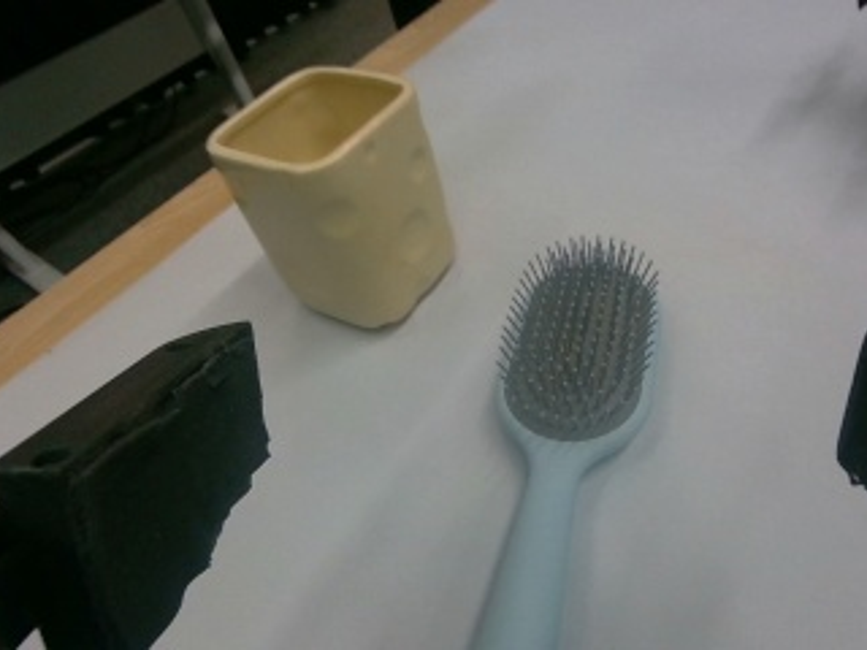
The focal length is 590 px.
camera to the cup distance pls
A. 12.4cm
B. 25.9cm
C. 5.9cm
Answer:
B
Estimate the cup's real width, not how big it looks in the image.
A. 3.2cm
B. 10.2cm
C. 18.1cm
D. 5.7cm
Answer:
B
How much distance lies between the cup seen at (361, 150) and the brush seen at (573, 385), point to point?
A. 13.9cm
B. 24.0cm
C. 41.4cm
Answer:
A
